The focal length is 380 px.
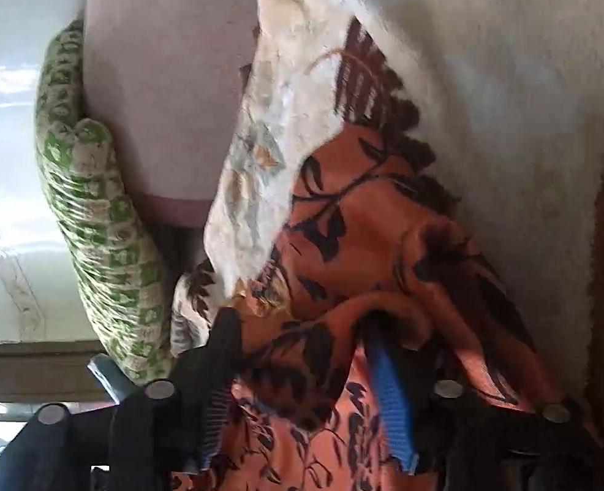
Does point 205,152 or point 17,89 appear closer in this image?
point 205,152

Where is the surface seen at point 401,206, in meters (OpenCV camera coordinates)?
(0.035, -0.013, 0.129)

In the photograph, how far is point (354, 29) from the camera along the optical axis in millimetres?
178

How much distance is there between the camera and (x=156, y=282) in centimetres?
53.0

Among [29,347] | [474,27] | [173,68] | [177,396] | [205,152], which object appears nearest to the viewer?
[177,396]

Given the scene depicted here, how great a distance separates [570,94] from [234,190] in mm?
324

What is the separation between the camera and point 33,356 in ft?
3.445

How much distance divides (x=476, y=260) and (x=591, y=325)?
0.149 ft

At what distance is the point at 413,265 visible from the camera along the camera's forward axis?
0.357 feet

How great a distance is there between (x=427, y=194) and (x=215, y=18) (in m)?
0.284

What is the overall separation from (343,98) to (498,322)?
0.484 ft

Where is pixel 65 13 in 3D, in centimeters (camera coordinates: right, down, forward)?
(-40.8, -39.1, 46.2)

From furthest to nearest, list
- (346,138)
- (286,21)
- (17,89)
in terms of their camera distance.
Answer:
(17,89) > (286,21) > (346,138)

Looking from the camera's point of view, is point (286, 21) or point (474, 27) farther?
point (286, 21)

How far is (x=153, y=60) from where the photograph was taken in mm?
340

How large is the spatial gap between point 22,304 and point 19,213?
0.446 meters

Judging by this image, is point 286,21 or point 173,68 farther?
point 173,68

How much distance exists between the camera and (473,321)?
0.097 metres

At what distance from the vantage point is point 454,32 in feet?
0.400

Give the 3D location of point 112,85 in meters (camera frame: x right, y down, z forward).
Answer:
(-0.219, -0.181, 0.368)

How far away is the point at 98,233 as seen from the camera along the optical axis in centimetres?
43.3

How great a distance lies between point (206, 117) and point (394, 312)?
0.352 meters

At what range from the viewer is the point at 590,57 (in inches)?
3.09
